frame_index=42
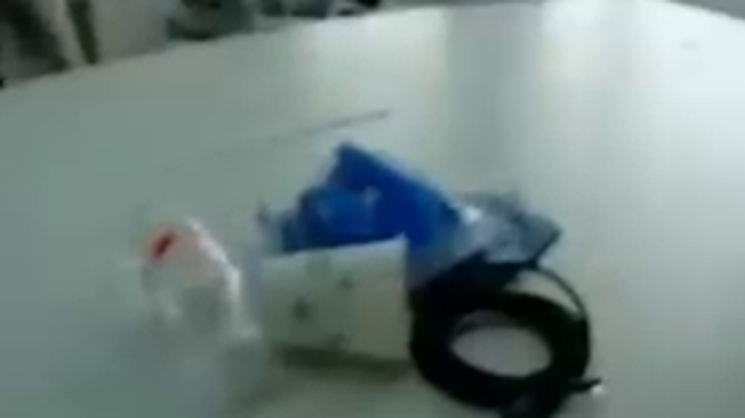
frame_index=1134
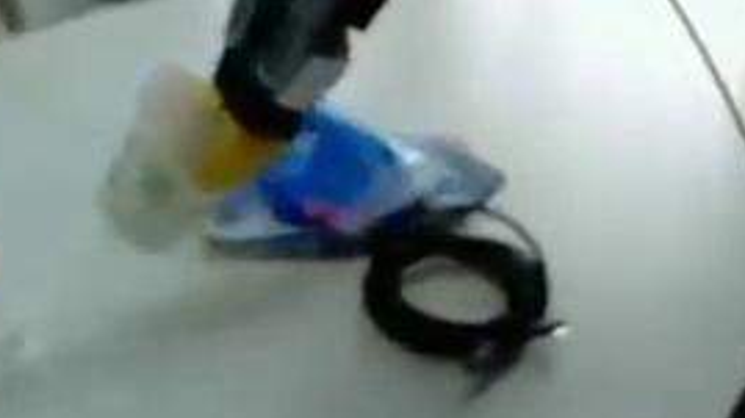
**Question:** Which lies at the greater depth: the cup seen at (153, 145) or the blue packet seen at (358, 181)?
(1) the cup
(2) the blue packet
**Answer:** 2

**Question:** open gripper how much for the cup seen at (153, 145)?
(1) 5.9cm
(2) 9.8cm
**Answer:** 1

